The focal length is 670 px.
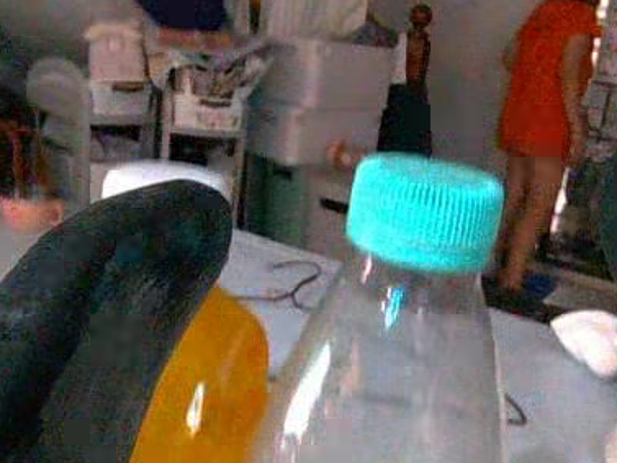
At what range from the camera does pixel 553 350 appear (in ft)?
1.800

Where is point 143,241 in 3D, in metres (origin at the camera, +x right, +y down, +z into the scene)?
(-0.019, 0.001, 0.078)

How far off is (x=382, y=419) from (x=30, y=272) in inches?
3.03

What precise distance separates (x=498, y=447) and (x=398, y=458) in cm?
2.3

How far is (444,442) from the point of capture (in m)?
0.124

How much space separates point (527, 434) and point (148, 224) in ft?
1.299

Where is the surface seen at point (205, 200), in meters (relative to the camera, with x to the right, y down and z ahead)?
(-0.014, -0.005, 0.094)

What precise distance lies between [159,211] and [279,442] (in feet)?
0.219

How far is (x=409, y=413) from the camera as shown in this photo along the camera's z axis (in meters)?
0.124

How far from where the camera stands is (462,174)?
0.422 feet

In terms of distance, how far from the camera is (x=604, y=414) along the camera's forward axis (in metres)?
0.458

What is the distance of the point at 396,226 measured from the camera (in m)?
0.120

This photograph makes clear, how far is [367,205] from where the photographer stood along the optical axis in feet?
0.407

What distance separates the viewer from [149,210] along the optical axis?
0.083m

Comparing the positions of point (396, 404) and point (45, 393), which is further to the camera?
point (396, 404)

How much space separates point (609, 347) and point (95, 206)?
49.3cm

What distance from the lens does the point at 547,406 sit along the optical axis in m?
0.459

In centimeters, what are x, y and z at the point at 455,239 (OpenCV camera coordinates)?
(2.7, 0.1, 11.9)
